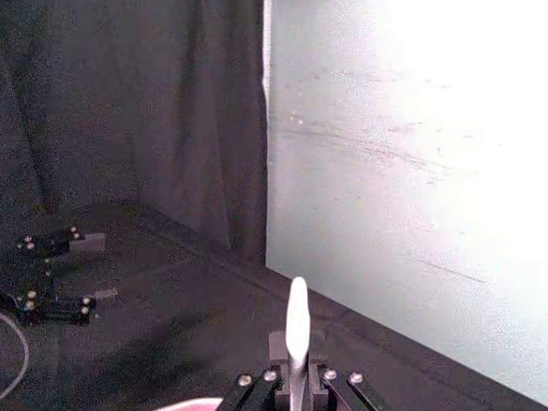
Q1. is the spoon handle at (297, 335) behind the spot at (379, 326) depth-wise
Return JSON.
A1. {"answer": false}

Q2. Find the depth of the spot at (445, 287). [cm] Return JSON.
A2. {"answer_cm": 70.3}

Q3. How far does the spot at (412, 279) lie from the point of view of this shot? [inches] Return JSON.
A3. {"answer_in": 29.2}

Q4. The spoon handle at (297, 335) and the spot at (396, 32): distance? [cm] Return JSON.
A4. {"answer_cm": 64.4}

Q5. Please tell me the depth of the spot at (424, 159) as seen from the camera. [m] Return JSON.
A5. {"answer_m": 0.668}

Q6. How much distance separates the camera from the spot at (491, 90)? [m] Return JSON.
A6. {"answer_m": 0.573}

